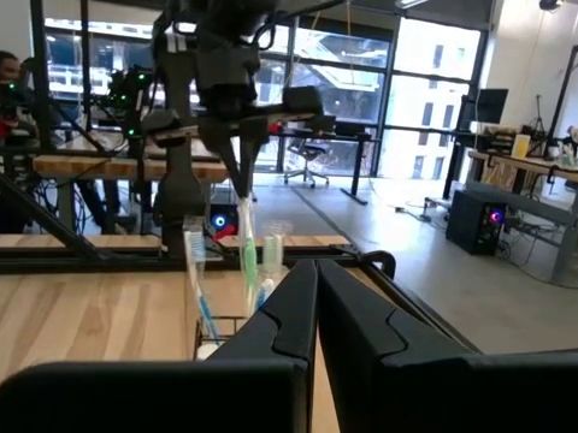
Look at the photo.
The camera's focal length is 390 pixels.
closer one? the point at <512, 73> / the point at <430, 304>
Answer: The point at <430, 304>
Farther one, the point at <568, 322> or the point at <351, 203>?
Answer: The point at <351, 203>
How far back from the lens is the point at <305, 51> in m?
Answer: 4.57 metres
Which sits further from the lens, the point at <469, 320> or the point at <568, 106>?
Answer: The point at <568, 106>
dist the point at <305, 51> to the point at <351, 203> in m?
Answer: 1.91 metres
